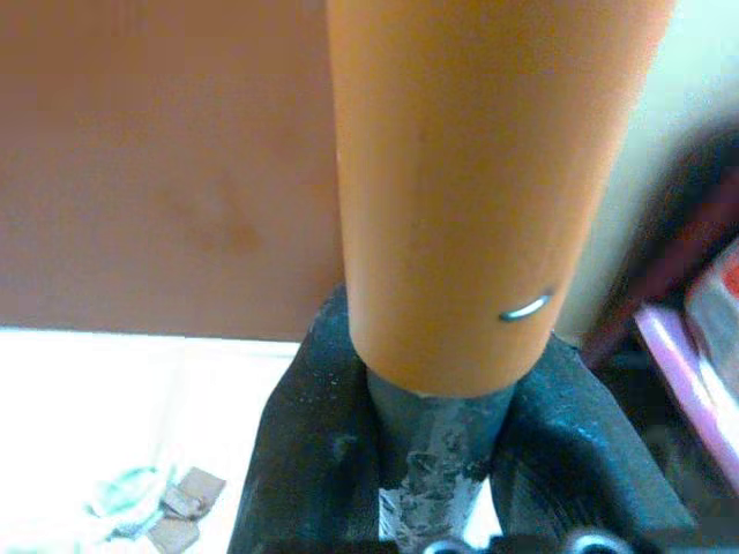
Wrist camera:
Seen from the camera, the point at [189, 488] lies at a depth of 75.0 cm.
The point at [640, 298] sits 81.7 cm from the camera.
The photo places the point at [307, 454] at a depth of 5.7 cm.
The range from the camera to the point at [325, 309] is 7.7 cm.
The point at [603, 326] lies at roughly 86.8 cm from the camera.
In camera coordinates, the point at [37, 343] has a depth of 87.3 cm.
